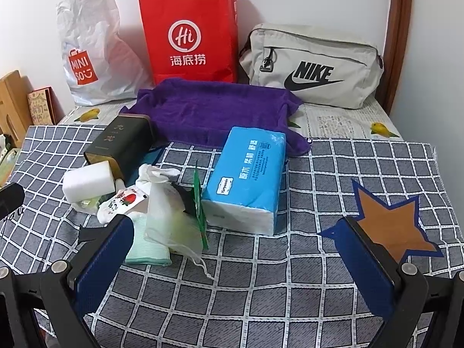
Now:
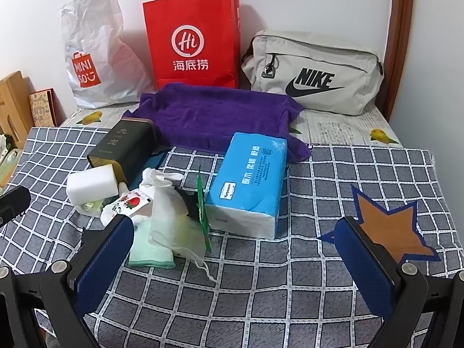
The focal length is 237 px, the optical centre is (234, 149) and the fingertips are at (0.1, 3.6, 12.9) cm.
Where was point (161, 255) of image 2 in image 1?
[157, 252]
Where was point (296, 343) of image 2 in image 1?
[296, 342]
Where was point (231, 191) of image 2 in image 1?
[228, 186]
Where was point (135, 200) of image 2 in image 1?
[131, 196]
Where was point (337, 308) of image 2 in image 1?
[338, 306]
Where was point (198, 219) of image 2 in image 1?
[195, 215]
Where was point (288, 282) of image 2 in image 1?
[287, 280]
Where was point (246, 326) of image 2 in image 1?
[244, 325]
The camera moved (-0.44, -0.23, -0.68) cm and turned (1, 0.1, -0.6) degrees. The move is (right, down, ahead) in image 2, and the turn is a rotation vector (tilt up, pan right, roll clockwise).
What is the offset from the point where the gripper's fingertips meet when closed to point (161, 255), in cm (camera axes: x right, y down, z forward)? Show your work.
Match in image 1: (157, 252)
Lens distortion: too large to triangulate
Depth: about 24.6 cm
Right of the camera: about -8.5 cm
Down from the camera: about 12.4 cm
Offset = (right, down, depth) - fingertips = (-8.5, 12.4, 24.6) - (0.1, 3.6, 12.9) = (-8.6, 8.8, 11.7) cm
Between the fingers? no
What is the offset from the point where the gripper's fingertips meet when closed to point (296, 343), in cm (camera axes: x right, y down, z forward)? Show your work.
Match in image 1: (296, 342)
Lens distortion: too large to triangulate
Depth: about 17.7 cm
Right of the camera: about 6.5 cm
Down from the camera: about 20.2 cm
Offset = (right, down, depth) - fingertips = (6.5, 20.2, 17.7) - (0.1, 3.6, 12.9) = (6.4, 16.6, 4.8) cm
Between the fingers? no
